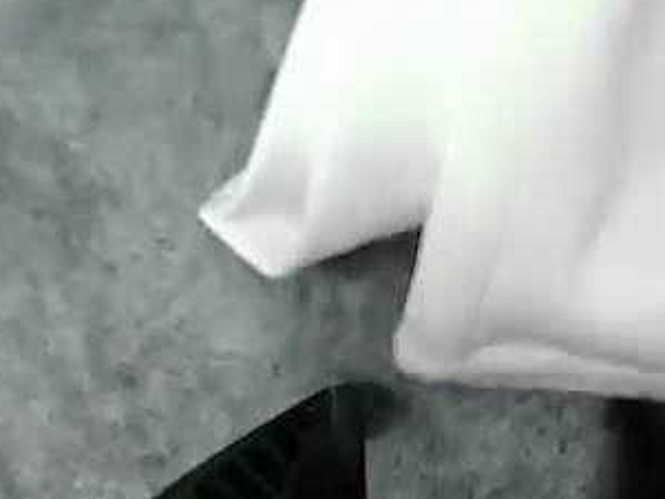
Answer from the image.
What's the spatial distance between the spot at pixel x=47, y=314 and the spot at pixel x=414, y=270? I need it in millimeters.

44mm

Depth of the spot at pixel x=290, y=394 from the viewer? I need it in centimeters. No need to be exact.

12cm

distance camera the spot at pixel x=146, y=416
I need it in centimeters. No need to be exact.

13cm

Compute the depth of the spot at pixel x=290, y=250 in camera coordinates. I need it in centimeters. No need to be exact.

11cm

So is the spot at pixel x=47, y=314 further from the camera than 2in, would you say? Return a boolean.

true

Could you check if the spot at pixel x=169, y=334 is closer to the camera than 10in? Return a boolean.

true

